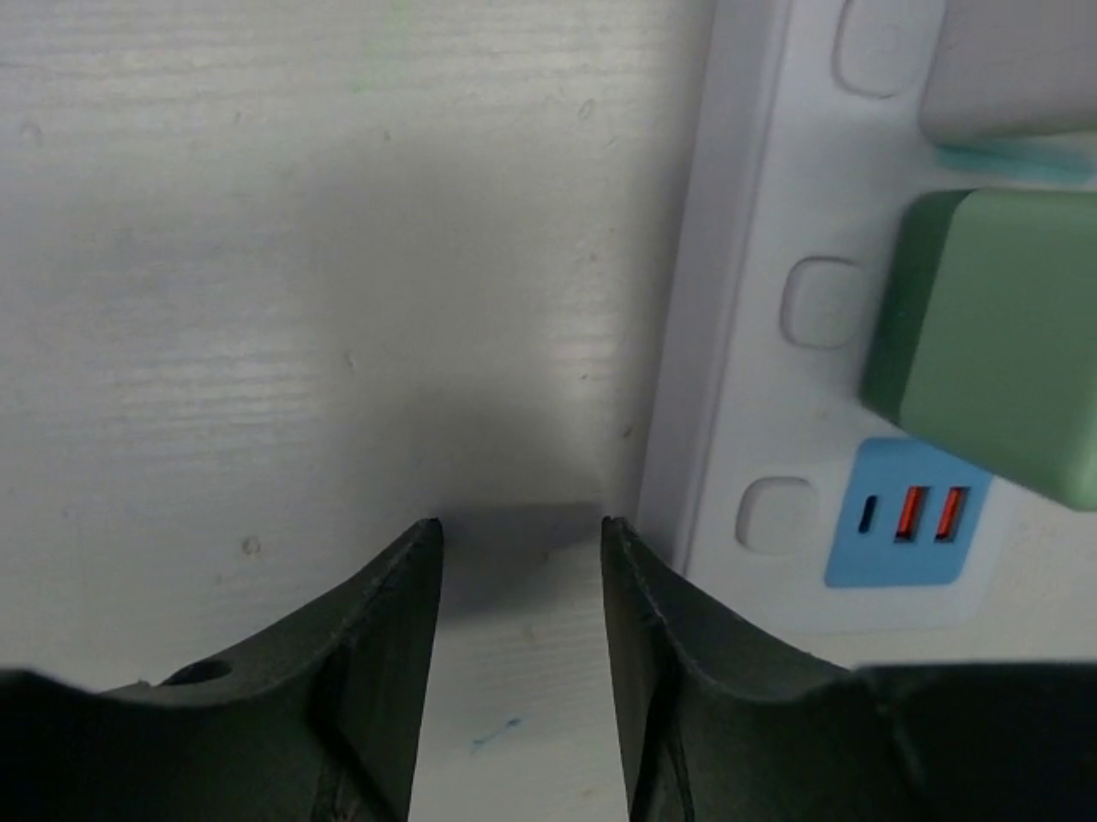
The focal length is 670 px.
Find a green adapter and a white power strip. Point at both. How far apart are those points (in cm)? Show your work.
Green adapter: pixel (981, 367), depth ~ 9.9 cm
White power strip: pixel (813, 158), depth ~ 10.9 cm
Offset across the image ~ 4.1 cm
Depth offset = 10.9 - 9.9 = 1.0 cm
Total distance = sqrt(offset across the image**2 + depth offset**2) = sqrt(4.1**2 + 1.0**2) = 4.2 cm
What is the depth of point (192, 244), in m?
0.122
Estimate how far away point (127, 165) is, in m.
0.116
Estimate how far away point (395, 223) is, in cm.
12.8
